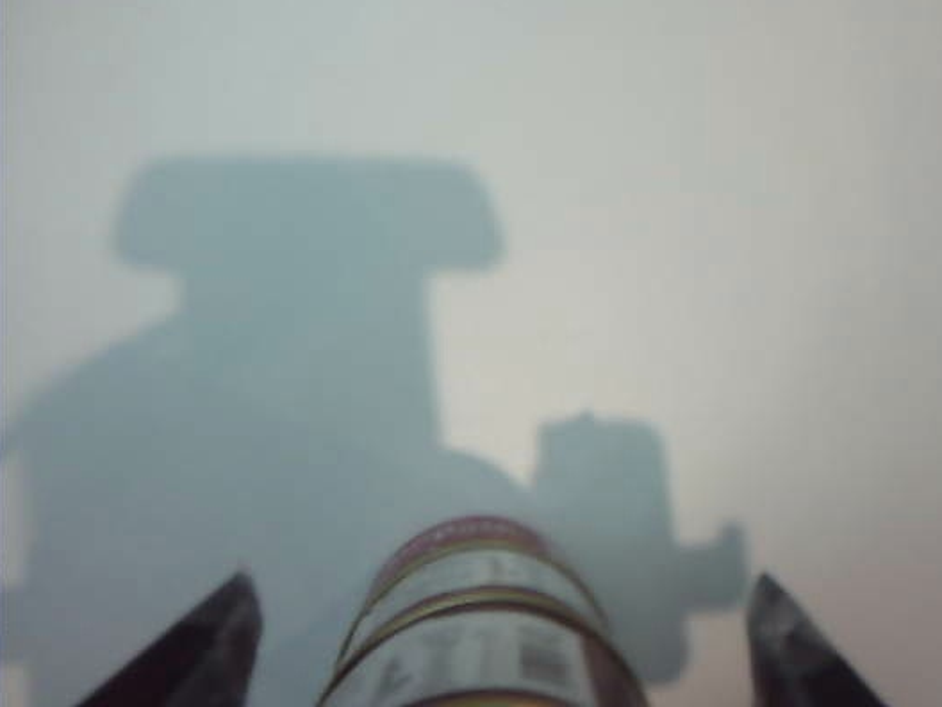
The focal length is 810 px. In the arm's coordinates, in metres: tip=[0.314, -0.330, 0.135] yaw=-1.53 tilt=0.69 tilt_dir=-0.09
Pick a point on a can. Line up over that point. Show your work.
Can: at (477, 616)
Going straight down, the gripper lands at: (494, 535)
Error right in the picture ≈ -0.003 m
Error up in the picture ≈ -0.007 m
Picture right, in the arm's axes = (cos(yaw), sin(yaw)) = (cos(-1.53), sin(-1.53)) = (0.041, -0.999)
Picture up, in the arm's axes = (-sin(yaw), cos(yaw)) = (0.999, 0.041)
Move = error right × picture right + error up × picture up = -0.003 × (0.041, -0.999) + (-0.007) × (0.999, 0.041) = (-0.007, 0.003) m
Target = tip + move = (0.314, -0.330) + (-0.007, 0.003) = (0.307, -0.327) m
Distance to move = √((-0.007)² + 0.003²) = 0.008 m
Lined up before the move (within 0.02 m)? 0.008 < 0.02, so yes
